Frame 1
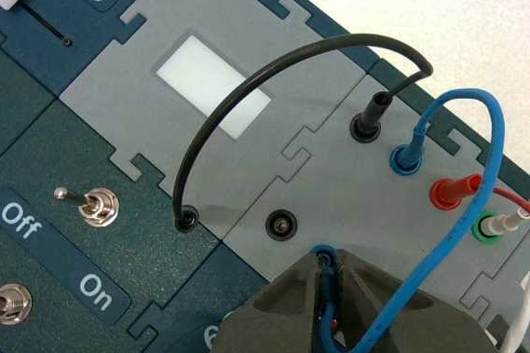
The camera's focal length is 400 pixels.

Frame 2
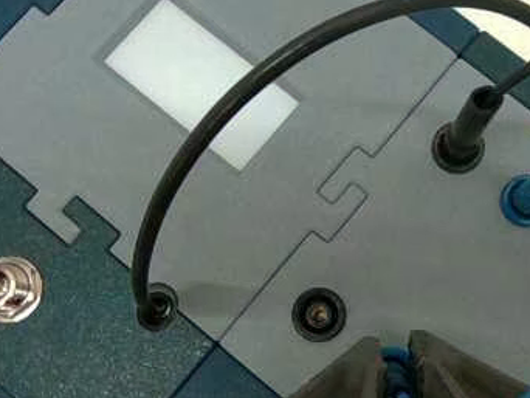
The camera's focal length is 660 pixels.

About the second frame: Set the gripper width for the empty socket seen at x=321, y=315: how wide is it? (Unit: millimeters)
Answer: 14 mm
